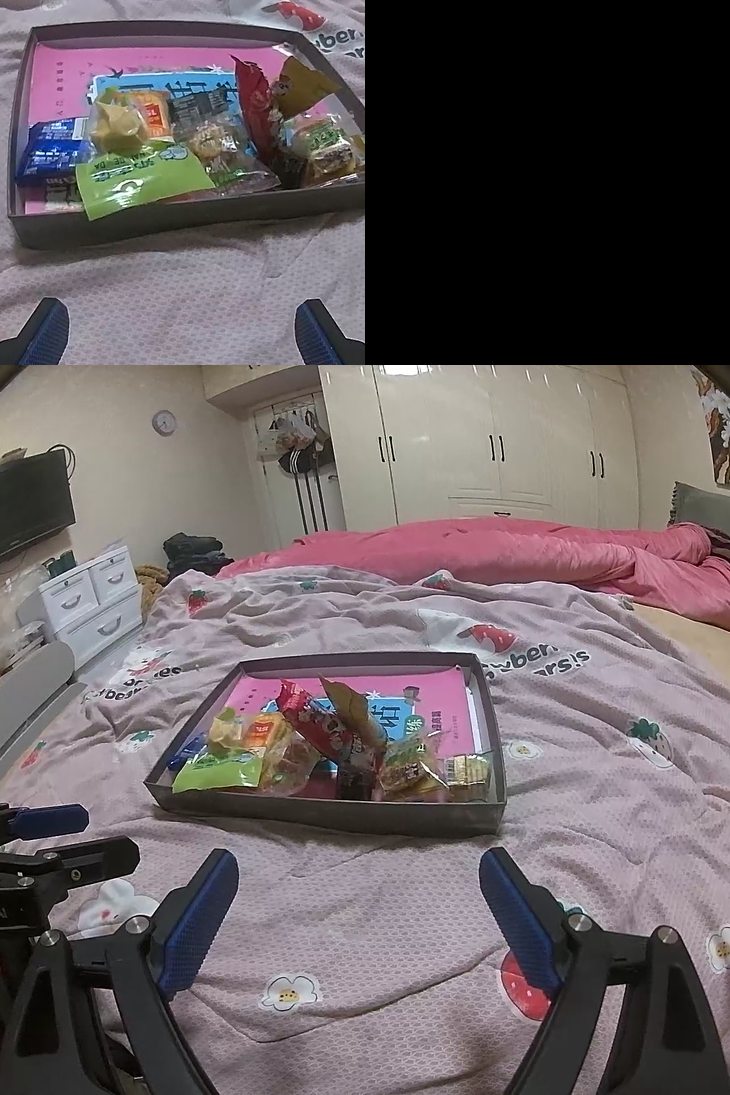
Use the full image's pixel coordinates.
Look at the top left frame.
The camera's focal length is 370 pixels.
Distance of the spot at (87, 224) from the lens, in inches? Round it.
About 8 in.
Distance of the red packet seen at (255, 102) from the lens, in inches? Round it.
About 8 in.
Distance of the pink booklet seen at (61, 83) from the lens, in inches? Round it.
About 12 in.
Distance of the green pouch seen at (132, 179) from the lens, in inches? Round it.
About 8 in.
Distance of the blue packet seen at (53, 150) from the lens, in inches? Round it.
About 9 in.
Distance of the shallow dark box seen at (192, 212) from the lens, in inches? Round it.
About 9 in.
